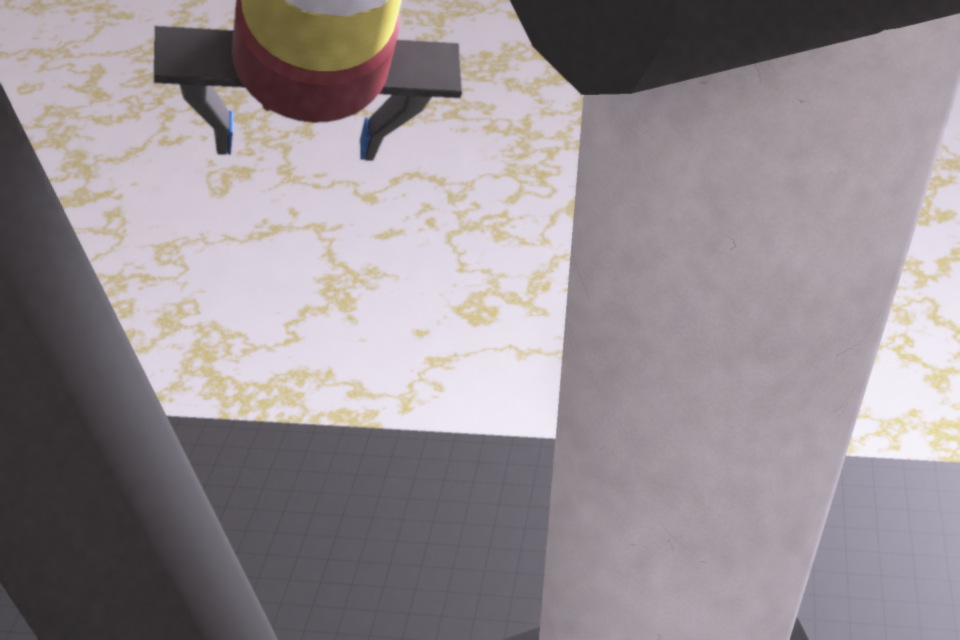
[request] Say whether the surface at <782, 474> sits closer to the lens than the surface at <142, 96> does. True or false?
[reply] true
[request] Say whether the surface at <467, 352> sits closer to the lens than the surface at <290, 128> does. True or false?
[reply] true
[request] Say whether the surface at <471, 361> sits closer to the lens than the surface at <910, 19> does. True or false?
[reply] false
[request] Can you tell how far the surface at <390, 124> is from the camera? Report lengths in centimetres. Round it.
[reply] 64 centimeters
[request] If you measured straight from the surface at <142, 96> to the surface at <471, 361> with a ruler, what would you get? Report lengths in centimetres. Round it.
[reply] 120 centimeters
[request] How far from the surface at <782, 474> is the surface at <290, 128>? Report lengths in centimetres. Round it.
[reply] 278 centimeters
[request] Say how far the surface at <390, 124> is from the surface at <910, 19>. Report lengths in centimetres. Round it.
[reply] 44 centimeters
